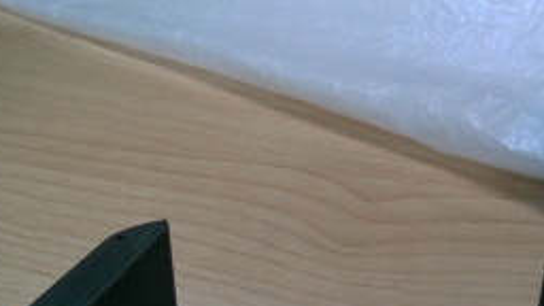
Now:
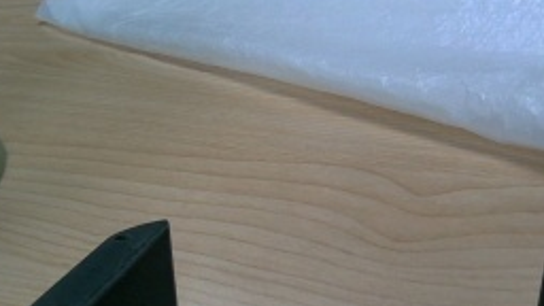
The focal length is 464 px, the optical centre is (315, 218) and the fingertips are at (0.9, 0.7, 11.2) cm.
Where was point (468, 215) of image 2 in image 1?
[413, 222]
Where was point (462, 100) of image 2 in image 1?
[411, 112]
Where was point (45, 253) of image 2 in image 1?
out of view
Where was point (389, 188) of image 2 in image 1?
[339, 192]
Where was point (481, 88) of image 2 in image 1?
[429, 101]
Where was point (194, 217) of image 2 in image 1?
[140, 214]
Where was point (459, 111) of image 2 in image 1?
[408, 122]
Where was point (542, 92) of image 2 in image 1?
[485, 109]
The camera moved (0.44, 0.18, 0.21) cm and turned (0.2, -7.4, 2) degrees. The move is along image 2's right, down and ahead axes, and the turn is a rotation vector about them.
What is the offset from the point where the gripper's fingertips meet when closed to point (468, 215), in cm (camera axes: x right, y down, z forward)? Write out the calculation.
In image 1: (413, 222)
Lens distortion: small
With the camera's turn undone = (413, 222) rotated by (-0.2, 7.4, -2) degrees = (478, 219)
Parallax in x = 478 - 468 = 10 px
Pixels from centre = 478 - 315 = 163 px
Depth = (focal length × move right - pixels from centre × move ahead) / parallax = (464 × 0.44 - 163 × 0.21) / 10 = (204.16 - 34.23) / 10 = 169.93 / 10 = 17.0 cm
Right of the camera = (x - centre x) × depth / focal length = (468 - 315) × 17.0 / 464 = 5.6 cm
Down from the camera = (y - centre y) × depth / focal length = (215 - 218) × 17.0 / 464 = -0.1 cm
From the fingertips = (right, down, depth) - fingertips = (5.6, -0.1, 17.0) - (0.9, 0.7, 11.2) = (4.7, -0.8, 5.8) cm
Between the fingers? no
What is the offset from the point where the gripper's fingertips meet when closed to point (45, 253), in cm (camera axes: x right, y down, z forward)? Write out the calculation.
In image 1: out of view, so can't triangulate
Depth ≈ 21.0 cm
Right of the camera = (x - centre x) × depth / focal length = (45 - 315) × 21.0 / 464 = -12.2 cm
Down from the camera = (y - centre y) × depth / focal length = (253 - 218) × 21.0 / 464 = 1.6 cm
From the fingertips = (right, down, depth) - fingertips = (-12.2, 1.6, 21.0) - (0.9, 0.7, 11.2) = (-13.1, 0.9, 9.8) cm
Between the fingers? no
